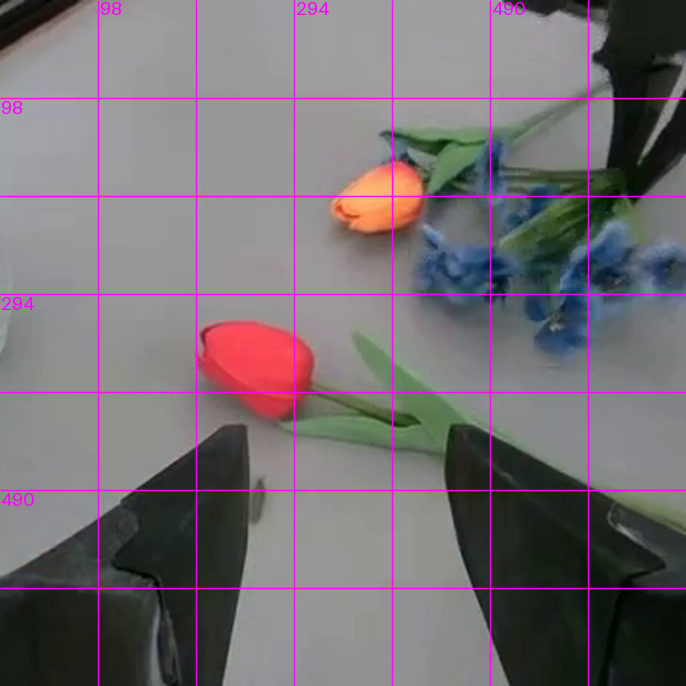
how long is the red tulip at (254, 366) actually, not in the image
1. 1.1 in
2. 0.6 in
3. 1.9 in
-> 3
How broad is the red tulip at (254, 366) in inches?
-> 1.3 in
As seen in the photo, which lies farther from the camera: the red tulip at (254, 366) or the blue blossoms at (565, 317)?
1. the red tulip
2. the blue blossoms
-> 2
